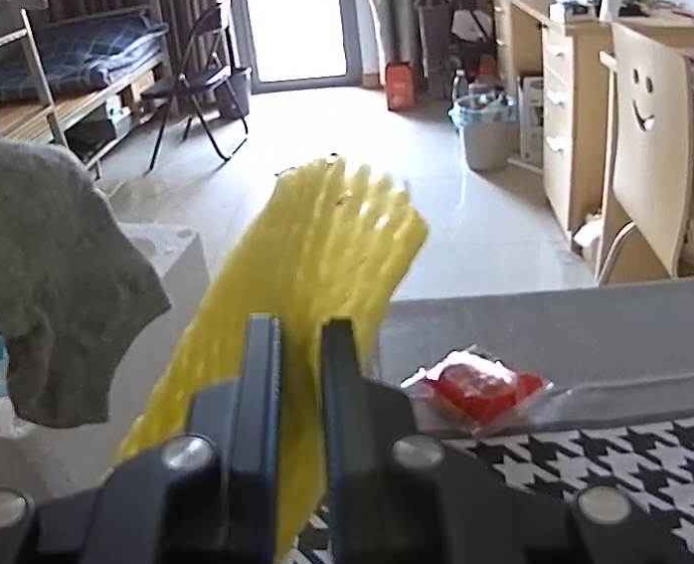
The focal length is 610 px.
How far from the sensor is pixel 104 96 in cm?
275.0

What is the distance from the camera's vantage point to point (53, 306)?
0.20 metres

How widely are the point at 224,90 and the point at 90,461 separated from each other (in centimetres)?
320.9

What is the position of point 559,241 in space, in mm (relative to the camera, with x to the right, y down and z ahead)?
(748, -125, 2059)

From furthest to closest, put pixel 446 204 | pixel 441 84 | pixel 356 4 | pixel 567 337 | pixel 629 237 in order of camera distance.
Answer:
pixel 356 4 → pixel 441 84 → pixel 446 204 → pixel 629 237 → pixel 567 337

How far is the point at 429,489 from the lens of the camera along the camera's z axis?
7.4 centimetres

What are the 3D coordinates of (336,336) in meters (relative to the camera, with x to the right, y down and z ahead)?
(-0.002, 0.010, 0.111)

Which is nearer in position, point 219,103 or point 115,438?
point 115,438

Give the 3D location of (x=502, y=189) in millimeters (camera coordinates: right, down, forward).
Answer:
(640, -364, 2426)

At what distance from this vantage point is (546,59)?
1.90 m

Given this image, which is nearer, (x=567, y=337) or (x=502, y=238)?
(x=567, y=337)

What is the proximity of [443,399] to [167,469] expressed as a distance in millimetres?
370

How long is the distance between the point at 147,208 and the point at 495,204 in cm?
147.1

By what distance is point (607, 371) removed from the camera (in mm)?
445

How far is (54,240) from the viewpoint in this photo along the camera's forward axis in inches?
7.54

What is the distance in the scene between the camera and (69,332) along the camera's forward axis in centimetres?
21.1

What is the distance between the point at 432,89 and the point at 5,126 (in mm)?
2259

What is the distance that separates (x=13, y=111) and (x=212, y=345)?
108.26 inches

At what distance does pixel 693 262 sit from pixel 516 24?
172.4 cm

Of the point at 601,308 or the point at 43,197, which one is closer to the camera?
the point at 43,197

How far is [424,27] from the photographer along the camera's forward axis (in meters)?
3.06

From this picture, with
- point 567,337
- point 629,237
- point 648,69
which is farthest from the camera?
point 629,237

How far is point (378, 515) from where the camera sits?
0.245ft
